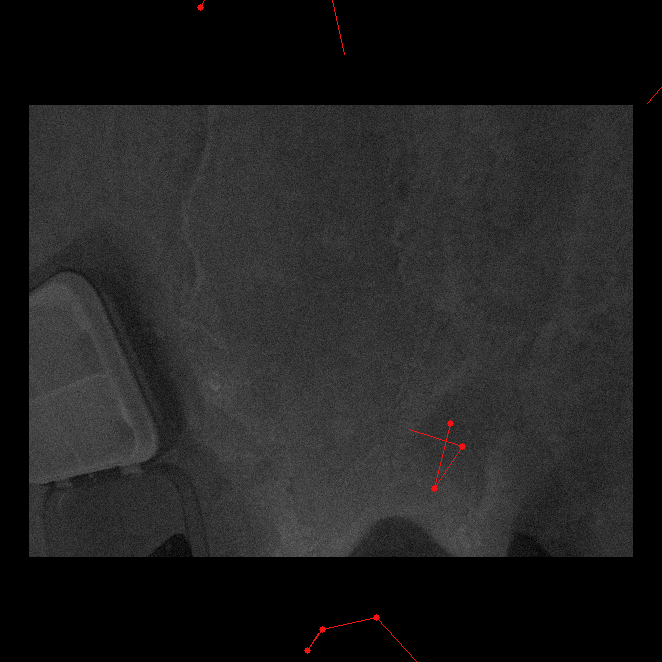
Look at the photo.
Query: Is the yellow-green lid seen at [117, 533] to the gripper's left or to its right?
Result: Left
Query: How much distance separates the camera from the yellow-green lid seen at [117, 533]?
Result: Approx. 0.154m
